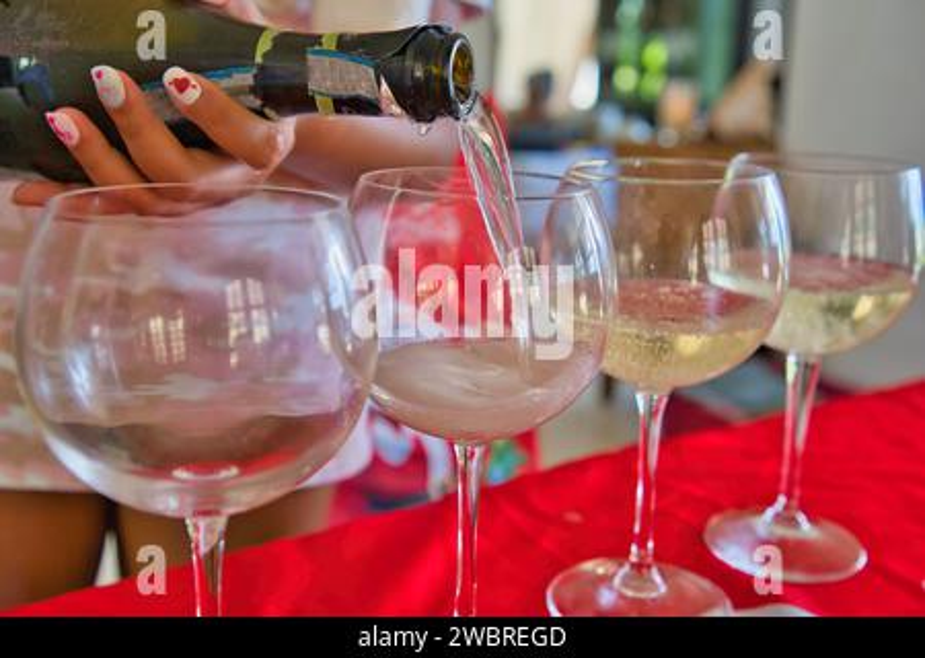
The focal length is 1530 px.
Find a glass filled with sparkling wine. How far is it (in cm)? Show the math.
Location: (675, 338)
Endpoints: (630, 613), (704, 161)
Span in pixels = sqrt((704 - 630)**2 + (613 - 161)**2) = 458 px
Physical span ~ 18.8 cm
Distance from the camera = focal length * physical span / span in pixels = 1530 * 18.8 / 458 = 62.8 cm
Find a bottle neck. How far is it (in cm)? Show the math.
Location: (366, 72)
Endpoints: (257, 72), (471, 75)
Span in pixels = sqrt((471 - 257)**2 + (75 - 72)**2) = 214 px
Physical span ~ 7.8 cm
Distance from the camera = focal length * physical span / span in pixels = 1530 * 7.8 / 214 = 55.8 cm
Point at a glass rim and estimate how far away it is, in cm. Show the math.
Location: (167, 218)
Endpoints: (46, 206), (346, 200)
Span in pixels = sqrt((346 - 46)**2 + (206 - 200)**2) = 300 px
Physical span ~ 9.0 cm
Distance from the camera = focal length * physical span / span in pixels = 1530 * 9.0 / 300 = 45.9 cm
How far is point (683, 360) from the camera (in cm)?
61.8
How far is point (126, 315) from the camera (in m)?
0.445
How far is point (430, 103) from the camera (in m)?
0.546
